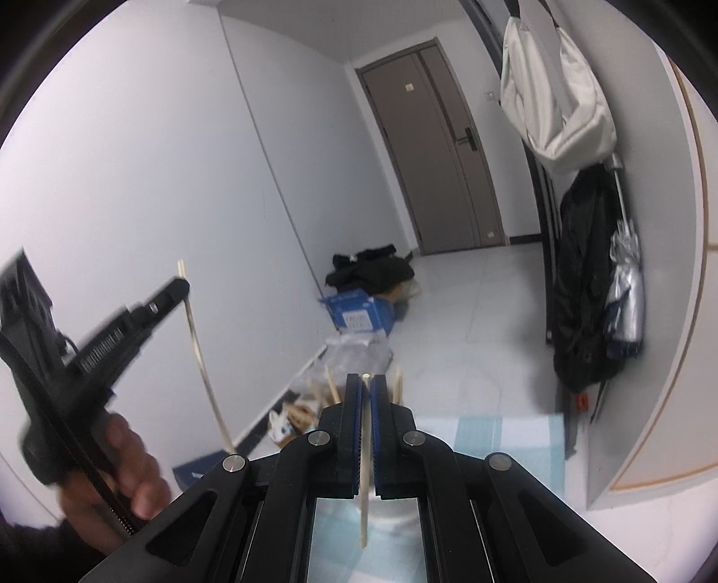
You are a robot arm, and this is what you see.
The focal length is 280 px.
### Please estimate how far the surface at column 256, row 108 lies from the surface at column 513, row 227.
84.2 inches

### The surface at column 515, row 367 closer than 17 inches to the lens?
No

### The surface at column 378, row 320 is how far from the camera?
57.2 inches

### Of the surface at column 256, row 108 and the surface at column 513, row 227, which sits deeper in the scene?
The surface at column 513, row 227

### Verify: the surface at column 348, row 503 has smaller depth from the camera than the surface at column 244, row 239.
Yes

